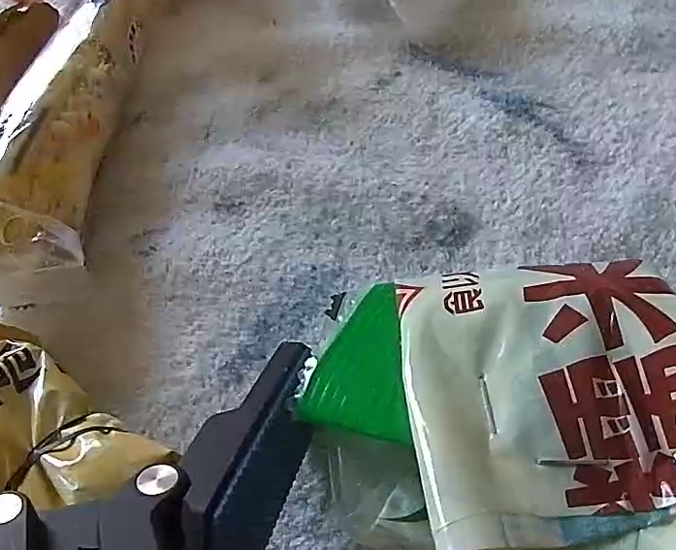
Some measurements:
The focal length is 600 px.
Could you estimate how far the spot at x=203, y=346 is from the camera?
14.1 cm
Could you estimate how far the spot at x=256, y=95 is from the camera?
18.6 cm
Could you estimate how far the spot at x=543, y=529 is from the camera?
8.3 cm
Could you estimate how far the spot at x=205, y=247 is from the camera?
15.7 cm
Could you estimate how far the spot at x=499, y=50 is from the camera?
17.6 cm
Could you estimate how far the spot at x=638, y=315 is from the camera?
10.3 cm
